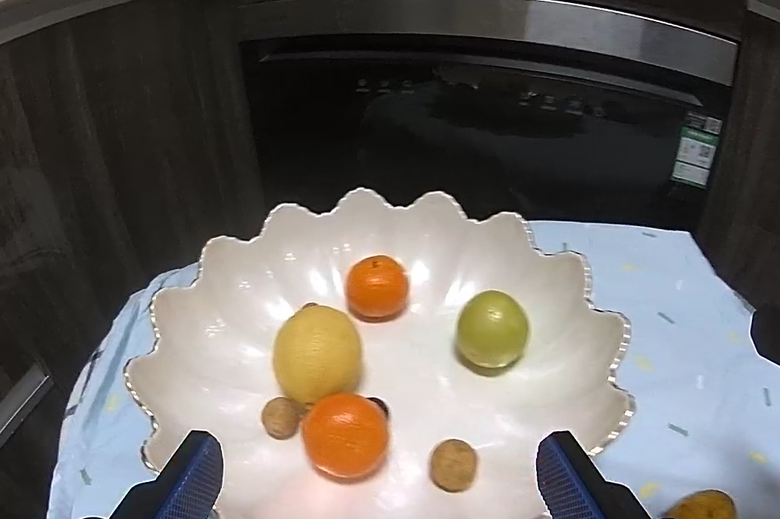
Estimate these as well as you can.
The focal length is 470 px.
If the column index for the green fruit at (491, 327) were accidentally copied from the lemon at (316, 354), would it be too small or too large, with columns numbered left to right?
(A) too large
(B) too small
(B)

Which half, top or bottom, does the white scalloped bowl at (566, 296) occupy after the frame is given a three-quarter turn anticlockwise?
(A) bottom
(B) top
(A)

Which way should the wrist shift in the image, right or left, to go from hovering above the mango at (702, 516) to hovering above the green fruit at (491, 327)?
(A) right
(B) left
(B)

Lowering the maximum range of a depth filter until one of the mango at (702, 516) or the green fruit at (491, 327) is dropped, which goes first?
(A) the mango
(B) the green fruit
(B)

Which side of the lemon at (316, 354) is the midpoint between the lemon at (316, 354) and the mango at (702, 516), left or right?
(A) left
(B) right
(B)

